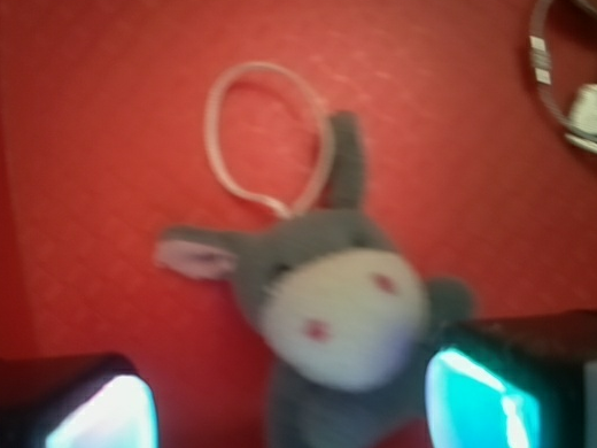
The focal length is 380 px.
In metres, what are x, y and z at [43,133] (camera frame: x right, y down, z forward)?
(-0.066, -0.024, 0.096)

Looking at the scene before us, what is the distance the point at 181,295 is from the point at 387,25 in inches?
3.54

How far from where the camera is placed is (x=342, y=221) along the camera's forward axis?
8.1cm

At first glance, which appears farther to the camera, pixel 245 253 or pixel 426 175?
pixel 426 175

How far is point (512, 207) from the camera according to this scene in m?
0.105

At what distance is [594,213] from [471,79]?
0.176ft

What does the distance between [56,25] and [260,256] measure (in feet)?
0.271

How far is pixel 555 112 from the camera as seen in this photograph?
0.345 ft

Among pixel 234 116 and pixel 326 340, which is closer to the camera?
pixel 326 340

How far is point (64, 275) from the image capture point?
96 mm

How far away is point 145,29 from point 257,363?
93 mm

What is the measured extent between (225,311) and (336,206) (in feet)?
0.134

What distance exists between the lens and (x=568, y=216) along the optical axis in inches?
4.17

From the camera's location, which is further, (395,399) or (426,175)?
(426,175)

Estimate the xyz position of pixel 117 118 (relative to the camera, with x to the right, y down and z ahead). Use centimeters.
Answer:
(-4.7, -2.7, 9.7)

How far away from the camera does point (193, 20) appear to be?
0.321 ft

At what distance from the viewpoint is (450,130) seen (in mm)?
103

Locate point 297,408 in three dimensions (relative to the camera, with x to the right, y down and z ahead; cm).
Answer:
(0.0, 3.6, 7.1)

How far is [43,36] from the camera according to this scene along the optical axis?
9.5 centimetres

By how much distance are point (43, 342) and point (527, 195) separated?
0.139 metres

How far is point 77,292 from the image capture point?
3.81 inches
